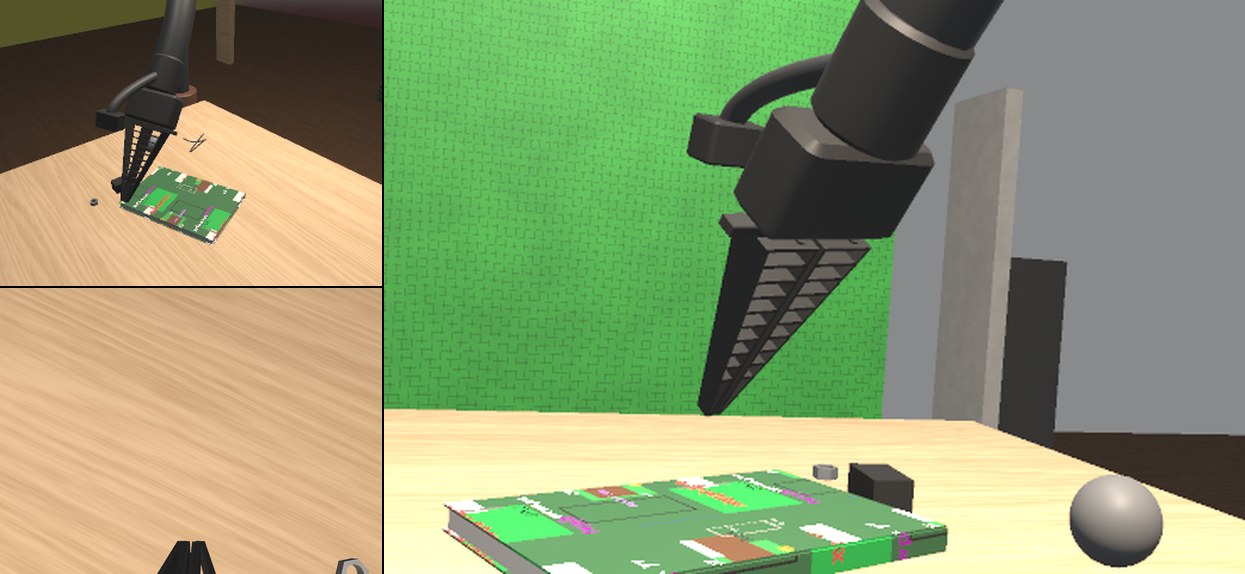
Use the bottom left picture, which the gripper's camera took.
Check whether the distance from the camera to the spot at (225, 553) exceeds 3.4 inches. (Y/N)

Y

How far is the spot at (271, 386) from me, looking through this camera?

7.5 inches

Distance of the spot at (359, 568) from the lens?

6.0 inches

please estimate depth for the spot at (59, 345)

7.8 inches

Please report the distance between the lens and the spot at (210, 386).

7.5 inches

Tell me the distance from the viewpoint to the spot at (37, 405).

7.3 inches

